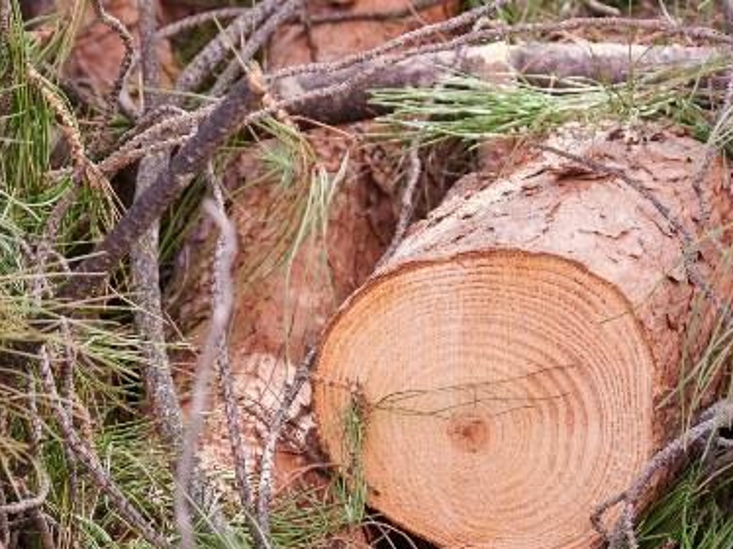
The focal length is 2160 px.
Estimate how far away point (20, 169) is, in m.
1.60
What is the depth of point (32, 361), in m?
1.48
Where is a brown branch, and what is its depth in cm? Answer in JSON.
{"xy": [165, 187], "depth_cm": 140.2}
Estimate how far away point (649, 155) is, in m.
1.64
